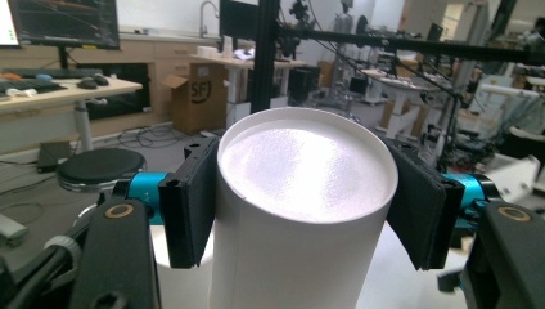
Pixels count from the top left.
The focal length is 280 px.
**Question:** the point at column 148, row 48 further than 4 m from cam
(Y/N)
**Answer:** N.

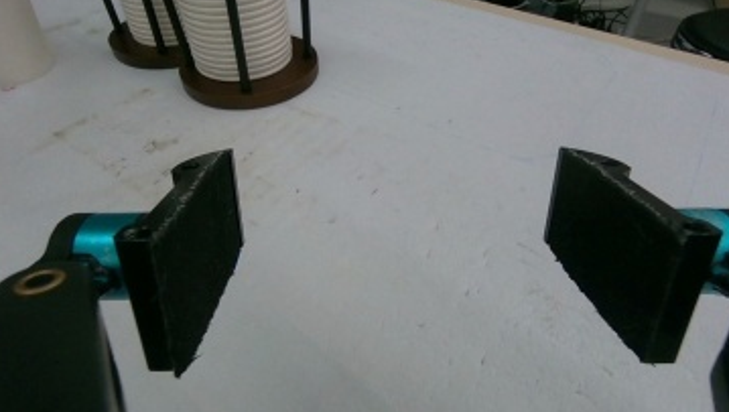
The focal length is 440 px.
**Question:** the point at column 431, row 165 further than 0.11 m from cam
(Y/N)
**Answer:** Y.

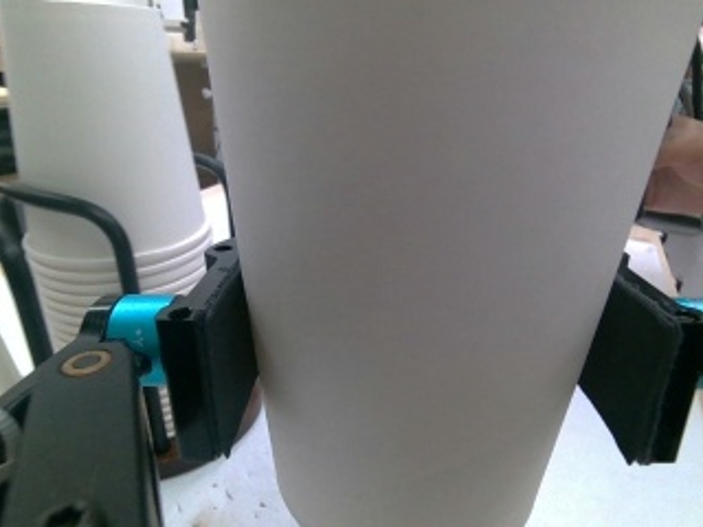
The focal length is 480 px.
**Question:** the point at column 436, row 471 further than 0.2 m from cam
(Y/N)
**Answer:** N.

